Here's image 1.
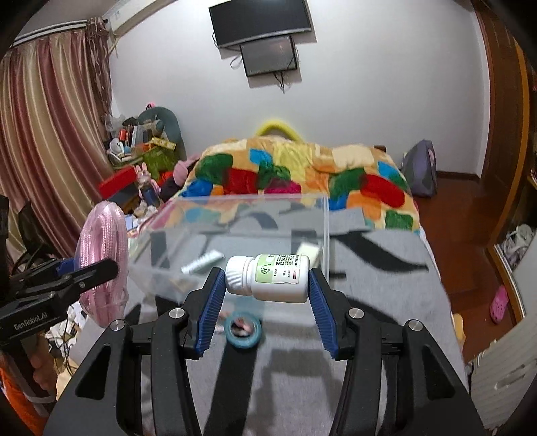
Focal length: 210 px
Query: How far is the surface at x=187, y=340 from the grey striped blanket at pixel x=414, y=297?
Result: 0.251 m
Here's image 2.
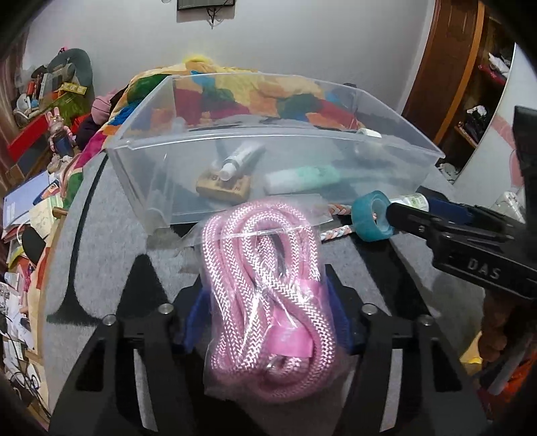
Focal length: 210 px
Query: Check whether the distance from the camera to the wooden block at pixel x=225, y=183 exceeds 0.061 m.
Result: yes
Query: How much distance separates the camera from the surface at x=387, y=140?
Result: 0.117 m
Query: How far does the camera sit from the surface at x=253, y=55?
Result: 1.240 m
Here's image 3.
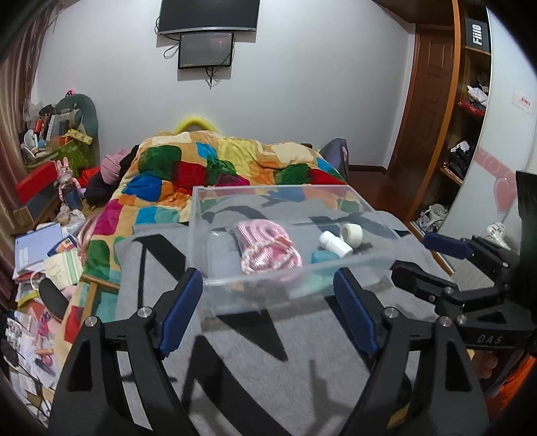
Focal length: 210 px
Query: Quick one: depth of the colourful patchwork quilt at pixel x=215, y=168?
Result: 0.759 m
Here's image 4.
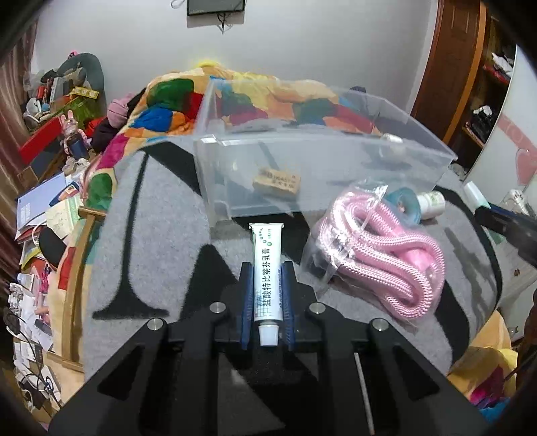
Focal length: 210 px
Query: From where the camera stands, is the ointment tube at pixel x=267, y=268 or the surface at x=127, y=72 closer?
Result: the ointment tube at pixel x=267, y=268
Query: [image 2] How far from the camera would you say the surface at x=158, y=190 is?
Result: 0.111 m
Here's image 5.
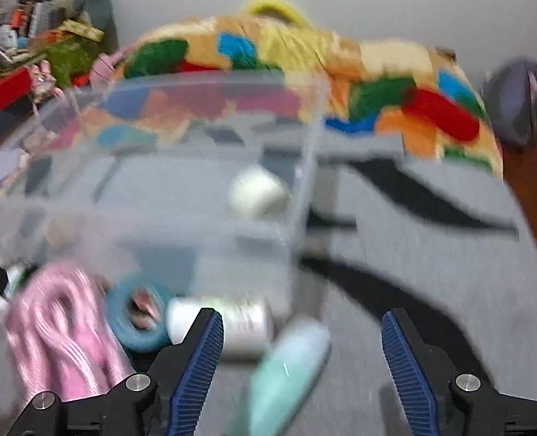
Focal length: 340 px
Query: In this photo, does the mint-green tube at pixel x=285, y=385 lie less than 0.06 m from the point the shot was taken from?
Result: no
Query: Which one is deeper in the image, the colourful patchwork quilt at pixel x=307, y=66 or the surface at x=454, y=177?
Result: the colourful patchwork quilt at pixel x=307, y=66
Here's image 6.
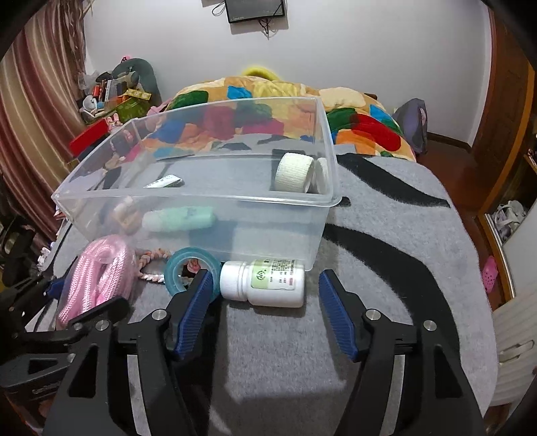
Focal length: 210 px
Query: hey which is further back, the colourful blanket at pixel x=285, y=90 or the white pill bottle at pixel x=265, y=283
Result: the colourful blanket
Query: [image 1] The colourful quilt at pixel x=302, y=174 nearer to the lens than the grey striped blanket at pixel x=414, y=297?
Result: no
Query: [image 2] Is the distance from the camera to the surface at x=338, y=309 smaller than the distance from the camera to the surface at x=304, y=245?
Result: yes
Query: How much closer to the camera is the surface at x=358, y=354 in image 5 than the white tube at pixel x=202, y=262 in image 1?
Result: 0.136 m
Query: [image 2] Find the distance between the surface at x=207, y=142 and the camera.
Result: 0.095 m
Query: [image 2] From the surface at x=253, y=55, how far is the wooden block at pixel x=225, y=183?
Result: 1.668 m
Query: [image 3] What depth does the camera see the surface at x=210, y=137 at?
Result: 0.816 m
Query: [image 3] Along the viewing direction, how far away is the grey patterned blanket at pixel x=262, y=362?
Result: 0.167 m
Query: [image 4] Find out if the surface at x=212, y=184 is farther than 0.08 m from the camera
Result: yes
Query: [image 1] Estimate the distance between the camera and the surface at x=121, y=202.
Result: 1.074 m
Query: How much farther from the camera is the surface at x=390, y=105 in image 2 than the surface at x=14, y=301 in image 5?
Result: 1.654 m
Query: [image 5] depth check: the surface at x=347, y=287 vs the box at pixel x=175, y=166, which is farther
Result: the box at pixel x=175, y=166
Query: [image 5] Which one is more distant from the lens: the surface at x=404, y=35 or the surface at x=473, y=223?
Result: the surface at x=404, y=35
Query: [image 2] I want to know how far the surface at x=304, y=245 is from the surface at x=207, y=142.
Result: 0.075 m
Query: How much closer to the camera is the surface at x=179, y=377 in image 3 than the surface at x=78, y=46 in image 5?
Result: 1.248 m
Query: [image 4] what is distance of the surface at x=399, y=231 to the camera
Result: 0.142 m
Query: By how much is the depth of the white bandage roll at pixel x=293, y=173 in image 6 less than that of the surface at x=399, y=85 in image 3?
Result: 1.487 m
